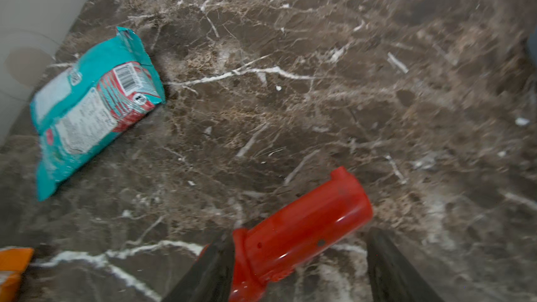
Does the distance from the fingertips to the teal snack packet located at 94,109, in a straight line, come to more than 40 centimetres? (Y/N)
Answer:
N
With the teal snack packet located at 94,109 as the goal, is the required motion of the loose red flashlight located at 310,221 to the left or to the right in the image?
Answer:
left
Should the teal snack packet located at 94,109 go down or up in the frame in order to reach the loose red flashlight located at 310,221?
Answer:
down
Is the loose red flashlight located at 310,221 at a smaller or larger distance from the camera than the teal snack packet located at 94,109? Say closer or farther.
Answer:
closer
